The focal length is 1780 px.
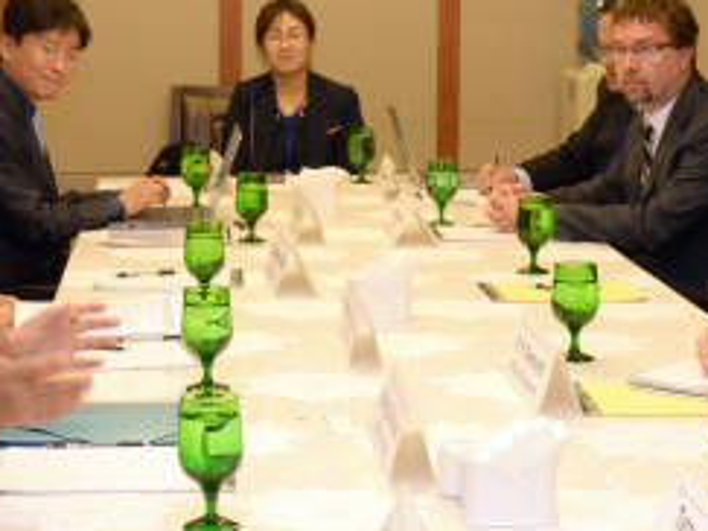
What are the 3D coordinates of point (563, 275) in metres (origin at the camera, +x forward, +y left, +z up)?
(2.96, -0.35, -0.02)

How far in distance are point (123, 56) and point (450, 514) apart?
784cm

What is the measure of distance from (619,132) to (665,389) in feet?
12.2

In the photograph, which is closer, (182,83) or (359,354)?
(359,354)

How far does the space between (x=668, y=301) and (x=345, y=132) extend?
3402 mm

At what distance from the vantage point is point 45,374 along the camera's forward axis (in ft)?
7.32

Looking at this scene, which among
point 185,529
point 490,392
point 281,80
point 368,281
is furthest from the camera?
point 281,80

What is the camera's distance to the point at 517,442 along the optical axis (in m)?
2.08

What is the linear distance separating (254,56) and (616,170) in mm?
4149

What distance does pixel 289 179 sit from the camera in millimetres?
6394

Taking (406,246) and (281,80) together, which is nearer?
(406,246)

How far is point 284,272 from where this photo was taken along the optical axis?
3.76m

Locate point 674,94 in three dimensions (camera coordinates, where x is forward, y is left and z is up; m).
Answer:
(5.39, -0.96, 0.51)

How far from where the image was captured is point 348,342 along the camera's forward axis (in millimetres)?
3218

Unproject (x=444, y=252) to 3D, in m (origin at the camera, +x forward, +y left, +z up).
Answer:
(4.49, -0.23, 0.03)

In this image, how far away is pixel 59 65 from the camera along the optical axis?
226 inches

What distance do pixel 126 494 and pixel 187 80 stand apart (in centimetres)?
768

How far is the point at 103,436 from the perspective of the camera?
98.7 inches

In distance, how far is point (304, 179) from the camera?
5.05 metres

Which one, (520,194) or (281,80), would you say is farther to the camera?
(281,80)

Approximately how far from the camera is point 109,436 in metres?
2.51

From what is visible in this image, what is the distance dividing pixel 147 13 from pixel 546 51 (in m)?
2.22

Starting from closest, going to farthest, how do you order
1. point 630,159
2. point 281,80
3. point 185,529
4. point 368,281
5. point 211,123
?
point 185,529
point 368,281
point 630,159
point 281,80
point 211,123
